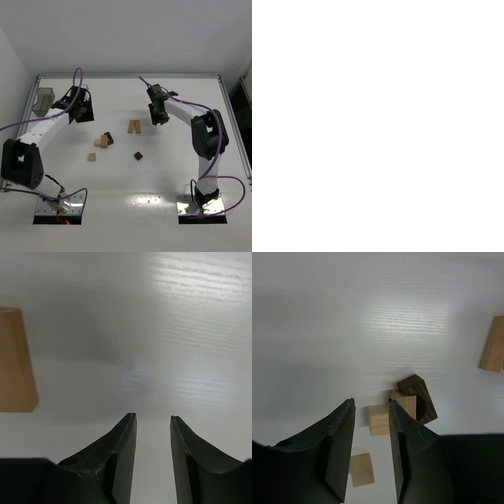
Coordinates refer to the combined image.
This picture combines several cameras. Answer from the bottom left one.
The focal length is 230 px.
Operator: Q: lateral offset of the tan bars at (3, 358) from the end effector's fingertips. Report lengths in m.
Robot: Just about 0.099 m to the left.
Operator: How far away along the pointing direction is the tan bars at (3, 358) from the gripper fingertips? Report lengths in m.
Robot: Around 0.033 m forward.
